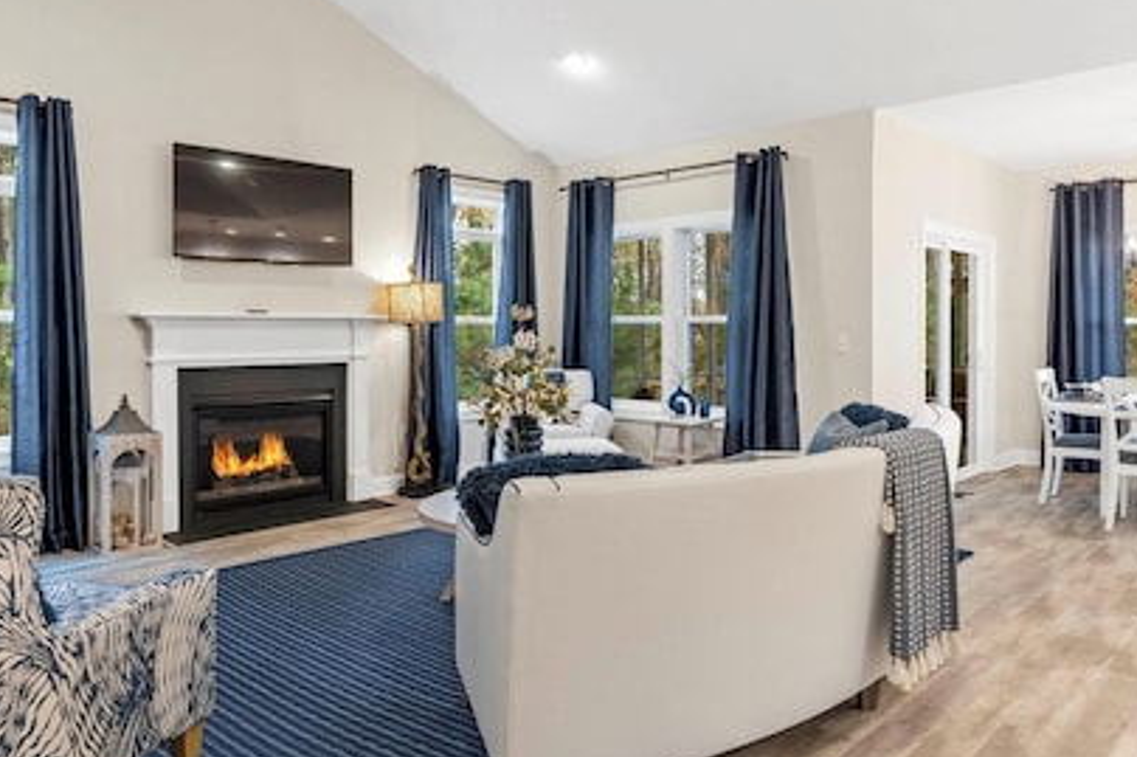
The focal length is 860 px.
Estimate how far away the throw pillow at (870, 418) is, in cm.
303.3
